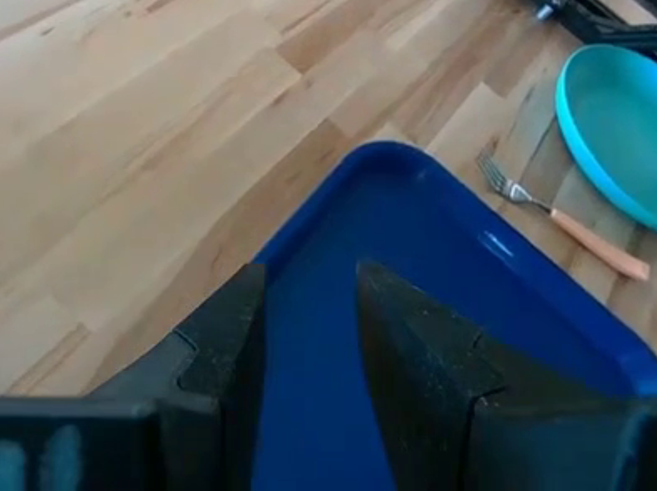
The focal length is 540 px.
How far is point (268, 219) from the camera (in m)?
0.436
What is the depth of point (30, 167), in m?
0.392
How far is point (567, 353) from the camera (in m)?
0.470
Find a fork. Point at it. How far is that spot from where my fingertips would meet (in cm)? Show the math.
Where the fingertips would meet: at (318, 289), depth ≈ 11.0 cm
Fork: at (619, 259), depth ≈ 53.0 cm
Forward = object depth - fingertip depth = 53.0 - 11.0 = 42.0 cm
Right of the fingertips ≈ 33.7 cm
Down from the fingertips ≈ 4.5 cm
Straight-line distance = √(forward² + right² + down²) = √(42.0² + 33.7² + 4.5²) = 54.0 cm
